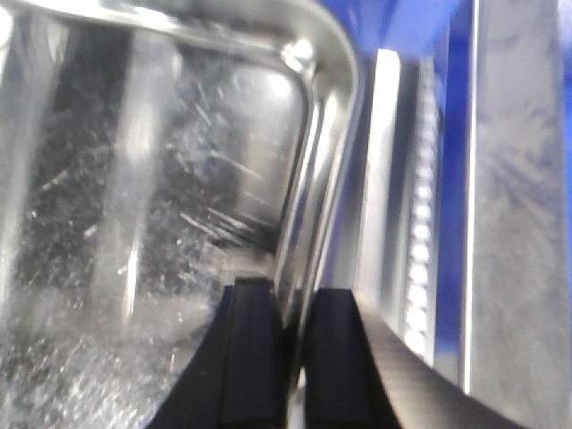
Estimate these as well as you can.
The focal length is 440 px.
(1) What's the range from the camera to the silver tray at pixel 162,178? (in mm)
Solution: That's 235 millimeters.
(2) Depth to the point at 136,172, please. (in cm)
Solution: Estimated at 23.4 centimeters.
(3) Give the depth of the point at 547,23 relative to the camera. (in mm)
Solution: About 219 millimeters.
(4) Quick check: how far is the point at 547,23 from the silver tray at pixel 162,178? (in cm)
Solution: It comes to 20.9 centimeters.
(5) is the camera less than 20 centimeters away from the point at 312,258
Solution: yes
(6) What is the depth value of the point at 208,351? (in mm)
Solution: Approximately 87 millimeters.
